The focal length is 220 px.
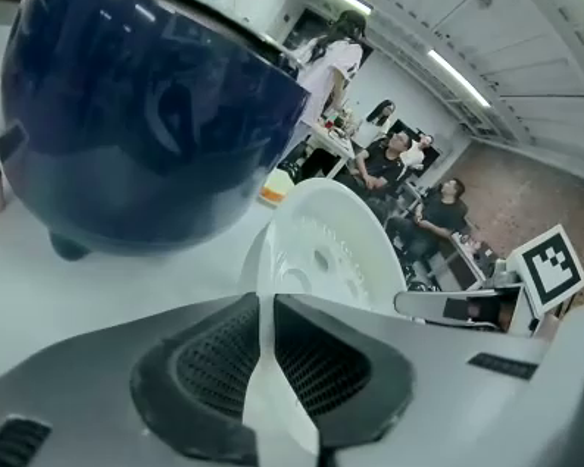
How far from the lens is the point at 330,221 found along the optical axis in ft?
0.61

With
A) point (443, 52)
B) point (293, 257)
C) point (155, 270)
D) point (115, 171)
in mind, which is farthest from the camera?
point (443, 52)

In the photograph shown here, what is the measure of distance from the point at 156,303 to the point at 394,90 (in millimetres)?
5147

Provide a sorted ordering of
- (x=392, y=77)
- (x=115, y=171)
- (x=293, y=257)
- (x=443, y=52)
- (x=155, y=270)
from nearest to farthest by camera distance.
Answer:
(x=115, y=171), (x=293, y=257), (x=155, y=270), (x=443, y=52), (x=392, y=77)

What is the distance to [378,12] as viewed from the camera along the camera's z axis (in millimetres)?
2359

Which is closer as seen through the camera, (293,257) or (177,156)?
(177,156)

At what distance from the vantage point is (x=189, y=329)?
3.07 inches

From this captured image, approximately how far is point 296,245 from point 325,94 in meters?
1.39

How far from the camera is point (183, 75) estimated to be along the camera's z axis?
0.08m

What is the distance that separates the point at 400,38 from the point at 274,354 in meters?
4.69

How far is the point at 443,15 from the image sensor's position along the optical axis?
1683mm

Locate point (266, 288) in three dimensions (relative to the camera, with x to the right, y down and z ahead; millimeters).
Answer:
(-13, 30, 119)

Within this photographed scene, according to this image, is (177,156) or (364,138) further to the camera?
(364,138)

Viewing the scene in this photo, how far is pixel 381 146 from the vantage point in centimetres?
222.5

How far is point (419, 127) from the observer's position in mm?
4092

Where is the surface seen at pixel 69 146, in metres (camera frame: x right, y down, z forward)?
(-0.109, -0.038, 0.072)

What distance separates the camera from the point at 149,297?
7.44 inches

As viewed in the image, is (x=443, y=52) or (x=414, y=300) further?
(x=443, y=52)

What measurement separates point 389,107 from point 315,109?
232.4cm

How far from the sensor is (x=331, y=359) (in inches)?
3.35

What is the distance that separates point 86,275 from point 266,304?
174mm

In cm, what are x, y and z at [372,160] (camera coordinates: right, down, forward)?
(87.3, -74.5, 222.3)

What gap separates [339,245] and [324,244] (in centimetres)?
1.9
